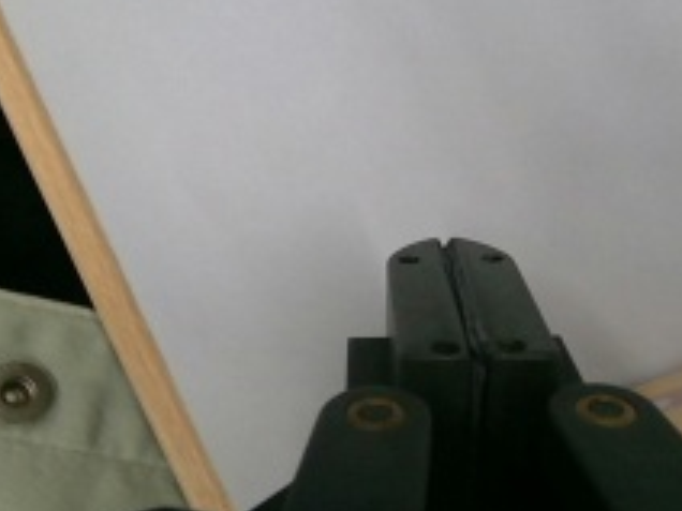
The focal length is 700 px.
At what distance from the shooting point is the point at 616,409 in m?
0.070

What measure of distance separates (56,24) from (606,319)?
137 millimetres

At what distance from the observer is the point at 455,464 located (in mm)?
78

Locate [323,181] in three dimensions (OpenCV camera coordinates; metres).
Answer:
(-0.004, -0.016, 0.153)

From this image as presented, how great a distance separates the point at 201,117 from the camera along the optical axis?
0.511ft

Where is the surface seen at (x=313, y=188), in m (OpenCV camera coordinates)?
(-0.006, -0.015, 0.153)

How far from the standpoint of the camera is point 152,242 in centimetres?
15.8

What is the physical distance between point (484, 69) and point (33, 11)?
101 mm

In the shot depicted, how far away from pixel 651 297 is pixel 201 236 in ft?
0.322

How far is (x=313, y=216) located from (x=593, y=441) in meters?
0.097

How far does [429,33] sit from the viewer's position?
14.9cm

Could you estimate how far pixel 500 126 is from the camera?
0.148 meters

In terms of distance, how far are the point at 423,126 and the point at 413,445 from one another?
0.098 metres

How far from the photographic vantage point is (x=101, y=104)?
0.158 meters

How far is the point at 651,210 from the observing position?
0.144 m

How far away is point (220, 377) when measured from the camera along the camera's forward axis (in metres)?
0.156

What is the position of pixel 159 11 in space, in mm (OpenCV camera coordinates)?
(-40, -54, 156)

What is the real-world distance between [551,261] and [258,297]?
0.064m
